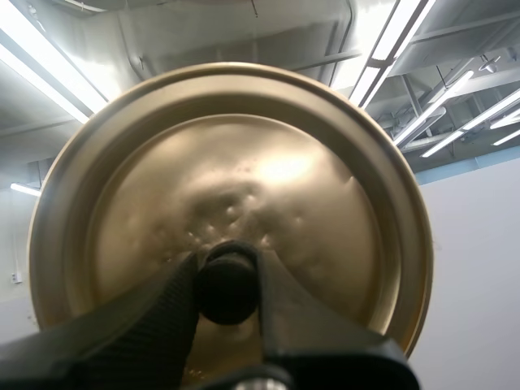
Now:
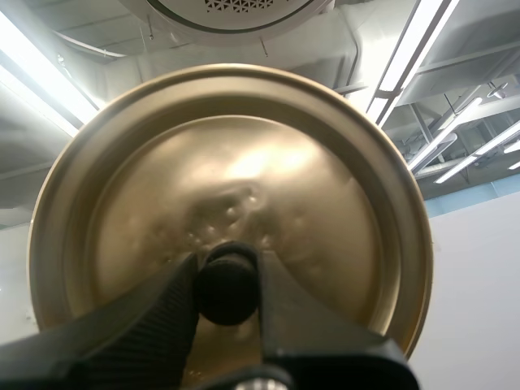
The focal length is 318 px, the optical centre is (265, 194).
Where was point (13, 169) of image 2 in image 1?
out of view
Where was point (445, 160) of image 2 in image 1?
[433, 134]
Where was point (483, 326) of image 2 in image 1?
[458, 290]
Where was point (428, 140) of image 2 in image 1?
[417, 114]
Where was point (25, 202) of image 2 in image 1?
[4, 167]
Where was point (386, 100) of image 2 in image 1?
[378, 69]
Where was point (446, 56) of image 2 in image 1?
[441, 25]
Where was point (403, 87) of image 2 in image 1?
[396, 56]
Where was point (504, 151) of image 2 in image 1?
[491, 127]
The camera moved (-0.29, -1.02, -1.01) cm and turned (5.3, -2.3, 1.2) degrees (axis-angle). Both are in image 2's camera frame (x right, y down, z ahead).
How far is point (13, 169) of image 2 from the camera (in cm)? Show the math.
Match in image 1: out of view, so can't triangulate
Depth ≈ 232.2 cm
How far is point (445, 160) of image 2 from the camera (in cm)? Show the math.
Match in image 1: (433, 134)
Lens distortion: small
With the camera's turn undone = (433, 134) rotated by (-5.3, 2.3, -1.2) degrees = (446, 159)
Shift in x = 446 - 445 = 1 px, too small to triangulate
Depth ≈ 447.4 cm
